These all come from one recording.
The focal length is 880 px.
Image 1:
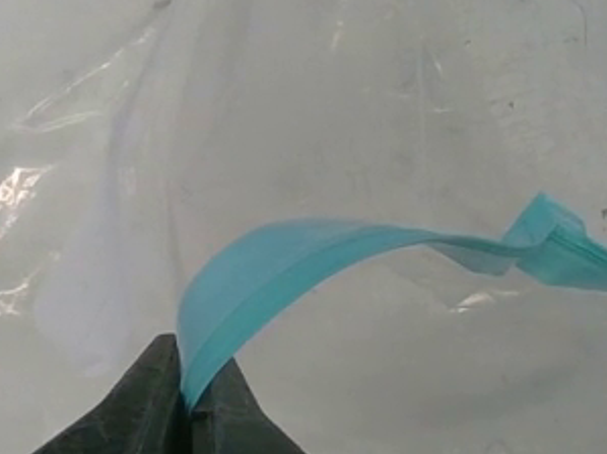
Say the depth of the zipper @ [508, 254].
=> 328 millimeters.
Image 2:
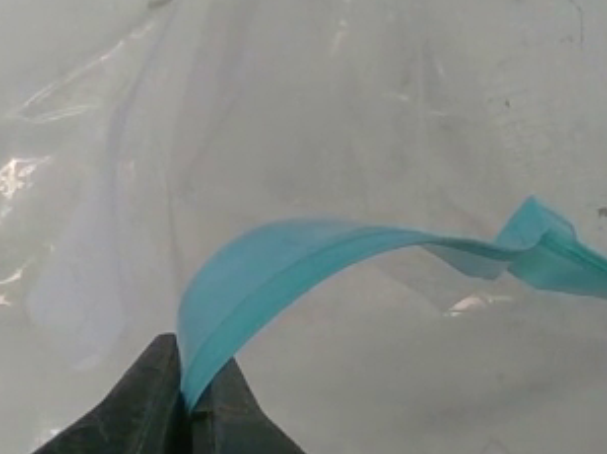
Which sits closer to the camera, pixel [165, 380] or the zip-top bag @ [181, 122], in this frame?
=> Pixel [165, 380].
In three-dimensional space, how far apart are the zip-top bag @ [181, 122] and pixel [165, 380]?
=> 239 millimeters.
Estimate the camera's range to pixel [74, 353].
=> 346 millimeters.
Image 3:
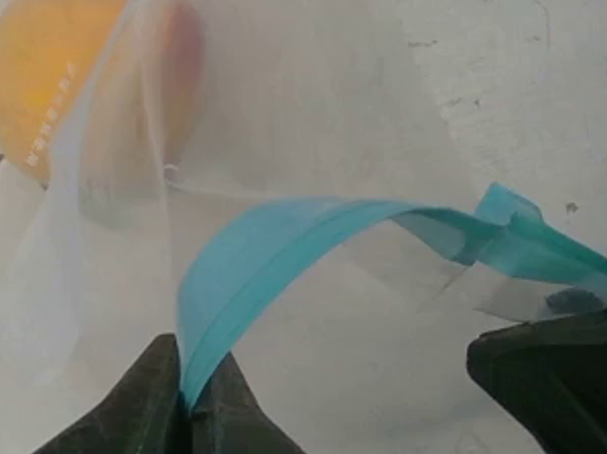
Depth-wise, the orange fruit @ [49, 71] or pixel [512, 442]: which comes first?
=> The orange fruit @ [49, 71].
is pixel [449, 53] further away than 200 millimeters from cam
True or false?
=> True.
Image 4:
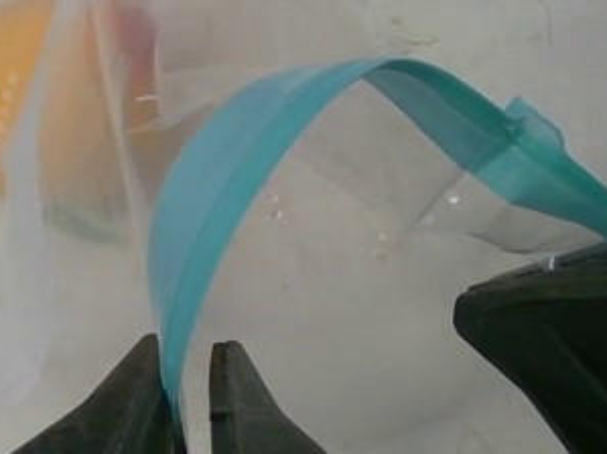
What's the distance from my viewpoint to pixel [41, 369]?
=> 340 millimeters.
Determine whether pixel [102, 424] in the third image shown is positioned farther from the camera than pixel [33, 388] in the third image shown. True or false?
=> False.
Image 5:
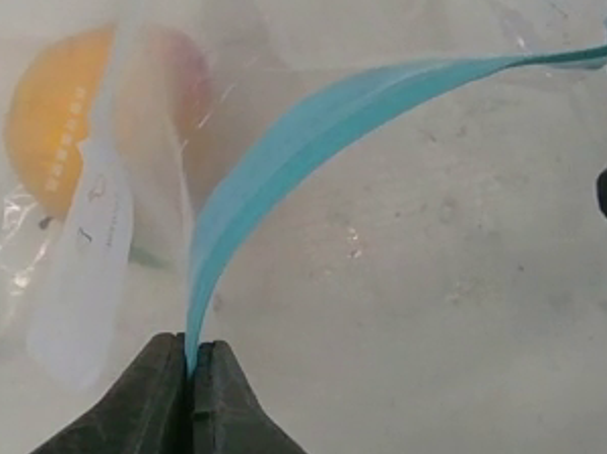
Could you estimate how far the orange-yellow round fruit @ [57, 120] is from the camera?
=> 328 millimeters.
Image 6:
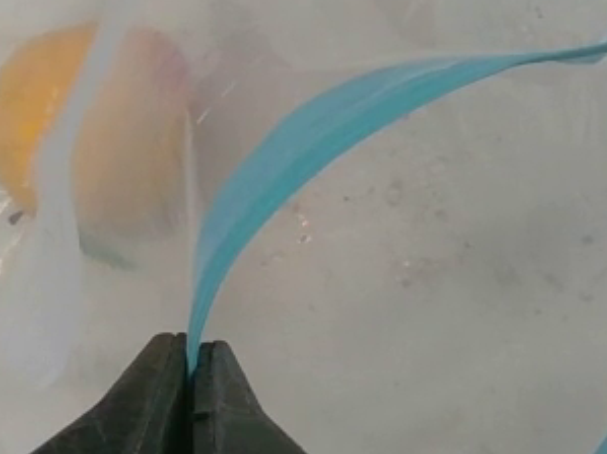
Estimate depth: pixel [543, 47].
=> 361 millimeters.
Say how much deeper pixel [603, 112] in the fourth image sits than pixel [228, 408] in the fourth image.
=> 226 millimeters.
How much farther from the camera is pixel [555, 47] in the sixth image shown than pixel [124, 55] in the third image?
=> 62 millimeters.
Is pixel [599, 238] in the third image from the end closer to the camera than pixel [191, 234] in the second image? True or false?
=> True.
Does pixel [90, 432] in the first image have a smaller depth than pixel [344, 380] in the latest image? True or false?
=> True.
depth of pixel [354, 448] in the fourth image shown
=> 333 millimeters.
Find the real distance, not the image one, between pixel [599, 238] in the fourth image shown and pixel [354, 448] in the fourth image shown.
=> 170 millimeters.
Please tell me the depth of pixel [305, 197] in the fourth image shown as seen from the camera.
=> 341 millimeters.
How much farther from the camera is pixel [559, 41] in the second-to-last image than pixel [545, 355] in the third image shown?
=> 144 millimeters.
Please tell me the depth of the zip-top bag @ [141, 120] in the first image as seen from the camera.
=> 347 millimeters.
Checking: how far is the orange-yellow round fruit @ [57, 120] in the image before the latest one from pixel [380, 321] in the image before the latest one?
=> 148 millimeters.
